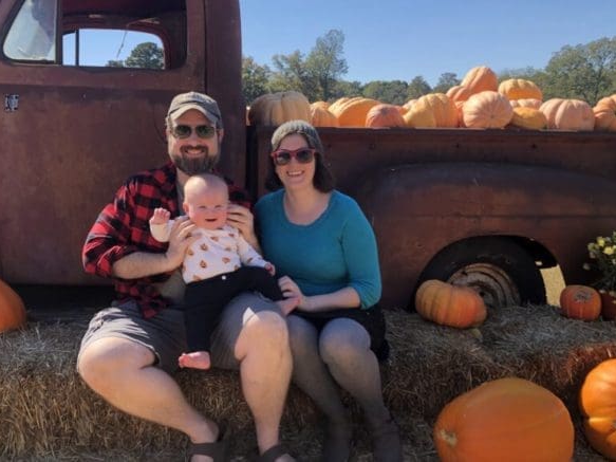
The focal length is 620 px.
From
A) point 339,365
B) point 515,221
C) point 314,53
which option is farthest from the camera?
point 314,53

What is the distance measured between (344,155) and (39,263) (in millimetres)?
1830

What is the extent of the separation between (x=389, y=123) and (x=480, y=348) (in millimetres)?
1408

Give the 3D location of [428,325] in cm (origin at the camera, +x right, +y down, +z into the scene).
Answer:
(66, 52, 350)

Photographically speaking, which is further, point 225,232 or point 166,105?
point 166,105

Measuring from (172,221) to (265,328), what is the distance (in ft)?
2.01

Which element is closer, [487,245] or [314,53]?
[487,245]

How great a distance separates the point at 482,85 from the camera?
4.86 metres

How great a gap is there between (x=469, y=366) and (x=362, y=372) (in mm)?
865

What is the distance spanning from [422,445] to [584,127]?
90.3 inches

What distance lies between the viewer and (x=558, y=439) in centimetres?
276

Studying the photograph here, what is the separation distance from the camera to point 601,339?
3.41 metres

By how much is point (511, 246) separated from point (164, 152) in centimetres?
212

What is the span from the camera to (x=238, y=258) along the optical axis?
2.68 meters

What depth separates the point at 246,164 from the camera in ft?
11.8

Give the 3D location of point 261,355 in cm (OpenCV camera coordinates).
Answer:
(-19, 49, 246)

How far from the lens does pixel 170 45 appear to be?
13.0 feet

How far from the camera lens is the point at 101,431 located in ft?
9.39

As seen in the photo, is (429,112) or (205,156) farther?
(429,112)

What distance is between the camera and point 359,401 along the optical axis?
2.69 meters

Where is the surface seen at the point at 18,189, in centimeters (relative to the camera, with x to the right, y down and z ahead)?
(-158, -22, 330)

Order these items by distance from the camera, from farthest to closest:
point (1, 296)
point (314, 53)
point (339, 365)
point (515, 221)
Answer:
point (314, 53)
point (515, 221)
point (1, 296)
point (339, 365)

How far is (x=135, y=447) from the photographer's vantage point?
9.44ft
